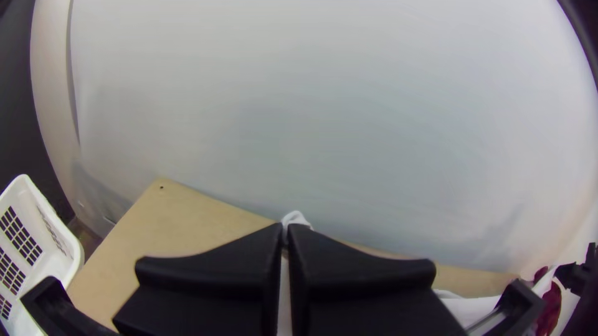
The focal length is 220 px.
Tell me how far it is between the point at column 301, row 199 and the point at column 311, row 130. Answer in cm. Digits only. 12.7
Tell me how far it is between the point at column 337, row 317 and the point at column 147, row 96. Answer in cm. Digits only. 39.7
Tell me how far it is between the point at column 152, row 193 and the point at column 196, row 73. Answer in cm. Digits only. 23.9
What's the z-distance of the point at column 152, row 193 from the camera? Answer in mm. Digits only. 355
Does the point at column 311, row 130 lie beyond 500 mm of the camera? nope
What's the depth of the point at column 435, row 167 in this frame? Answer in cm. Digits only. 28.9
